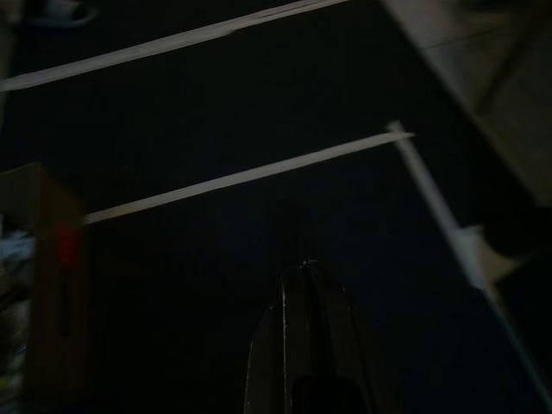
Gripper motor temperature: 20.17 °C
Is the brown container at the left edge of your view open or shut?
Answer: It is open at the top.
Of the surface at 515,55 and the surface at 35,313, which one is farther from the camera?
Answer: surface at 515,55
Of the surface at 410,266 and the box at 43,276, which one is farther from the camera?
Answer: surface at 410,266
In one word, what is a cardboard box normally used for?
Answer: Storage
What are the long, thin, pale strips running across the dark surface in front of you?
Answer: They look like strips of light-coloured tape.
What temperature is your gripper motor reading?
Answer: My gripper motor is reading 20.17 °C.
